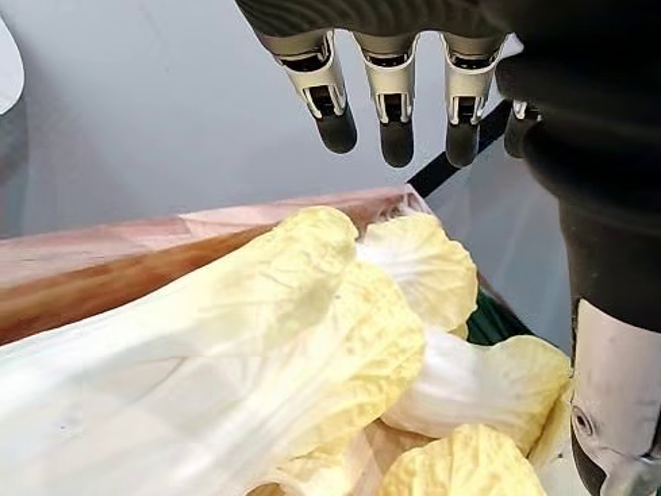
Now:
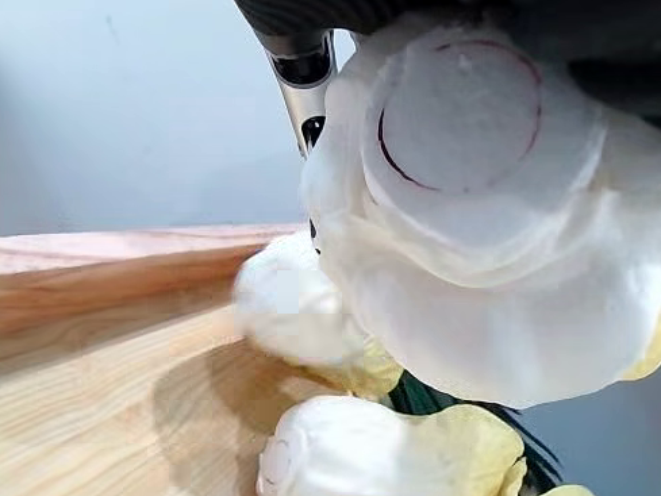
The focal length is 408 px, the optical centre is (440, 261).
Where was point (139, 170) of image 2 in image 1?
[192, 140]
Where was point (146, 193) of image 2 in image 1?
[201, 160]
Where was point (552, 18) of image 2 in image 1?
on the gripper
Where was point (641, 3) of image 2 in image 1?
on the gripper
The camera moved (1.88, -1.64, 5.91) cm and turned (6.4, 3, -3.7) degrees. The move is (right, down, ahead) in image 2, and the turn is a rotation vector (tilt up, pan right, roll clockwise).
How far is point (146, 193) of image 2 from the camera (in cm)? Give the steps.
In image 1: (201, 160)
Lens distortion: small
Corrected for the turn = (201, 160) rotated by (-6.4, -3, 3.7) degrees = (183, 189)
Parallax in x = 183 - 146 = 37 px
Pixels from centre = 183 - 440 = -257 px
Depth = (focal length * move right - pixels from centre * move ahead) / parallax = (408 * 1.88 - (-257) * 5.91) / 37 = (767.04 - (-1518.87)) / 37 = 2285.91 / 37 = 61.8 cm
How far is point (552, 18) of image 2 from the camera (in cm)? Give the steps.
In image 1: it moves with the camera, so can't triangulate
Estimated depth ~ 5.3 cm
